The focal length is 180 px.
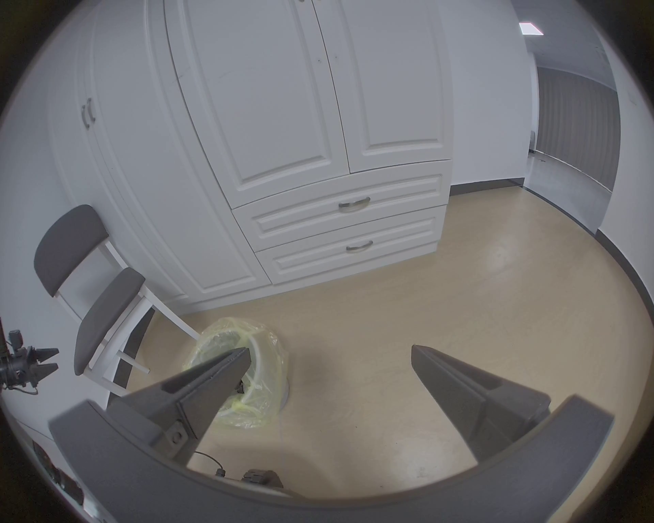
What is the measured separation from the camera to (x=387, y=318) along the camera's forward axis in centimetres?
61.3

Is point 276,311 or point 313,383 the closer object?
point 313,383

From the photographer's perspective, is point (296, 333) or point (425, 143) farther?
point (296, 333)

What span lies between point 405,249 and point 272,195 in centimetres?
58.8

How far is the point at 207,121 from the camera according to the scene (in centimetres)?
34.1

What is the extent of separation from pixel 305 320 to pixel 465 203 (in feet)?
4.565

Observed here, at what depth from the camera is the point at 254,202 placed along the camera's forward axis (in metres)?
0.521

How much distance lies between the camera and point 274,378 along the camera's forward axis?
0.341 m

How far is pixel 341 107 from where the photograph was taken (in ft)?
1.263

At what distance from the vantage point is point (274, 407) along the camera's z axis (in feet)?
0.989

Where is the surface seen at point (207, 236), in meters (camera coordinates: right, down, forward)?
(-0.432, -0.092, 0.565)

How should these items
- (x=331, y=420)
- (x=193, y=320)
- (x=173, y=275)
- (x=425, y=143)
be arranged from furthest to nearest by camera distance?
(x=193, y=320) > (x=173, y=275) > (x=425, y=143) > (x=331, y=420)

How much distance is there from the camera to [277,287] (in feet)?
2.579

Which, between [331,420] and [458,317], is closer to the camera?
[331,420]

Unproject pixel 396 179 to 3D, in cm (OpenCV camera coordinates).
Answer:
(23.5, -27.5, 54.0)

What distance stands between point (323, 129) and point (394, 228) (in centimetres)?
44.0

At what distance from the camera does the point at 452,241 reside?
2.728 feet

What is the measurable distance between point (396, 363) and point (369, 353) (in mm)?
93

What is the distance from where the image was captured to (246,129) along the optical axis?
0.384 metres

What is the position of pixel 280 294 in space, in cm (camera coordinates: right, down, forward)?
(-21.9, 15.3, 82.0)

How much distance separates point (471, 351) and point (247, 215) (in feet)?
2.838

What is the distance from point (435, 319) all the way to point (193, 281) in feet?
3.327

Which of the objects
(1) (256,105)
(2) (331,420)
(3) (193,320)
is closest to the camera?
(1) (256,105)
